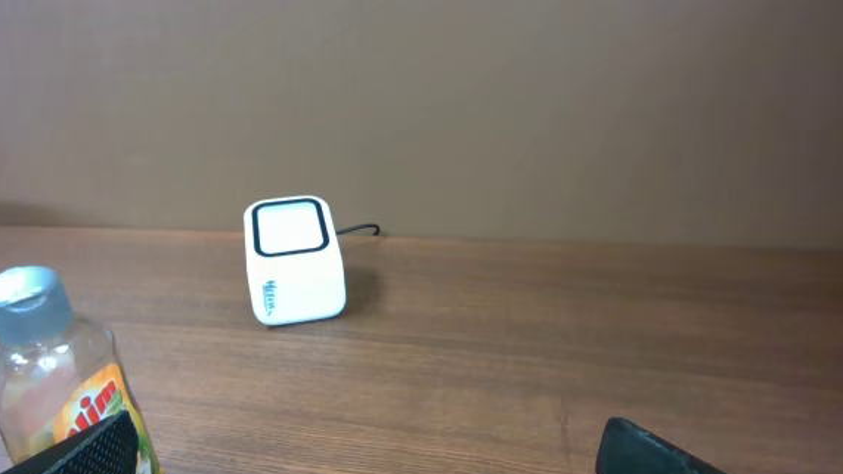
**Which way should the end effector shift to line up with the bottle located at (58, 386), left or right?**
Left.

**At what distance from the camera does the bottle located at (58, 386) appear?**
21.3 cm.

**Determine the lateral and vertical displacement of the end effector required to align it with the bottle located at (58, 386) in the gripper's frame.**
Left by 13.9 cm, then down by 6.7 cm.

